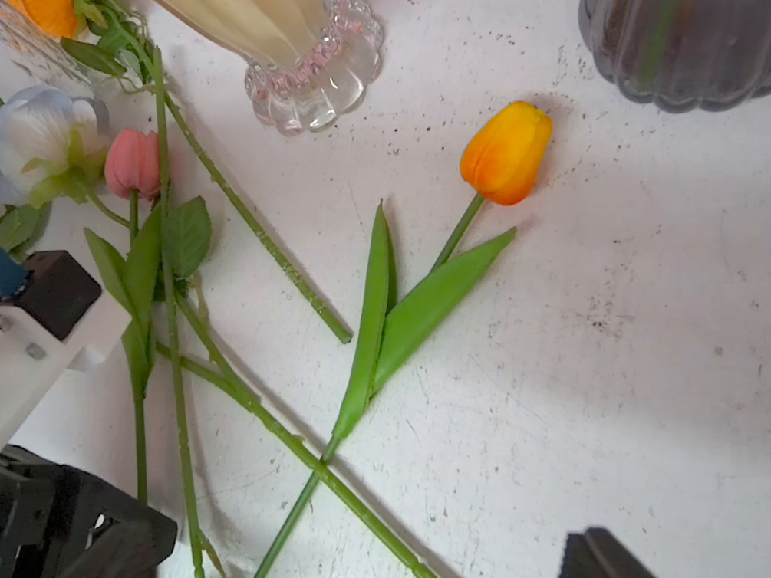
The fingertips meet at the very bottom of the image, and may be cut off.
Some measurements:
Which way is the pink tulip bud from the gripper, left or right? Left.
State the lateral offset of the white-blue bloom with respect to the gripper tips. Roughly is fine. Left 8 inches.
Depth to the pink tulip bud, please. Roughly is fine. Roughly 13 inches.
